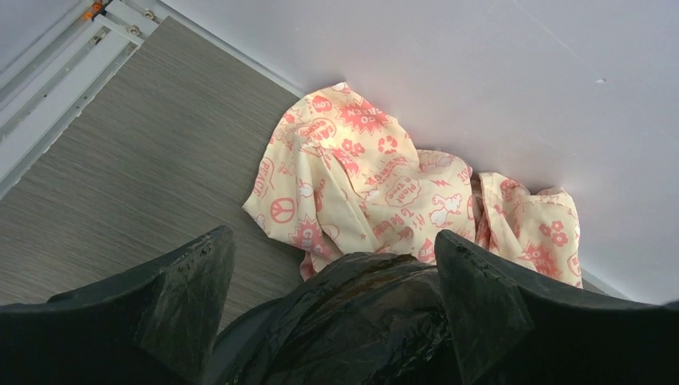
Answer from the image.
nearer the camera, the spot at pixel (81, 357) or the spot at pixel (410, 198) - The spot at pixel (81, 357)
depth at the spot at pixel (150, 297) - 8 cm
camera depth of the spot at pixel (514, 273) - 9 cm
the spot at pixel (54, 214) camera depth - 30 cm
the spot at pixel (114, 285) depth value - 8 cm
